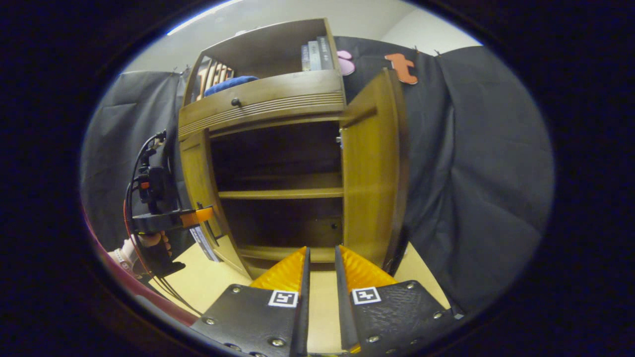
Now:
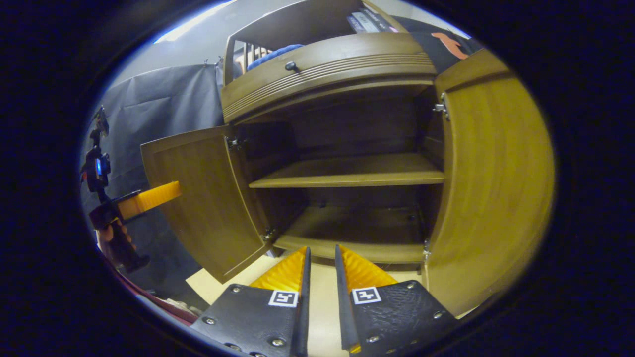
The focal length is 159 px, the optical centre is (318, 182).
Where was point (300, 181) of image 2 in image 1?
[235, 194]
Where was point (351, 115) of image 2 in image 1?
[283, 138]
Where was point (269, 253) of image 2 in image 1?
[214, 258]
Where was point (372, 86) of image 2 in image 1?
[291, 122]
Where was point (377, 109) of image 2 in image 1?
[305, 134]
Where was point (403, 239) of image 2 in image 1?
[327, 243]
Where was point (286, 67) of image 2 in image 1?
[232, 102]
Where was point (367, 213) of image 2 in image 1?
[297, 223]
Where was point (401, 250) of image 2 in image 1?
[325, 251]
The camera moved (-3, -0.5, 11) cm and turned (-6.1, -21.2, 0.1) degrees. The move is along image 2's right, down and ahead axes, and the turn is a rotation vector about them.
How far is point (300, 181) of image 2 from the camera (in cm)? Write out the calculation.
Match in image 1: (235, 194)
Lens distortion: too large to triangulate
Estimated depth ~ 36.3 cm
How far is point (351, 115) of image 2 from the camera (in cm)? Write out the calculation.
Match in image 1: (283, 138)
Lens distortion: too large to triangulate
Estimated depth ~ 51.7 cm
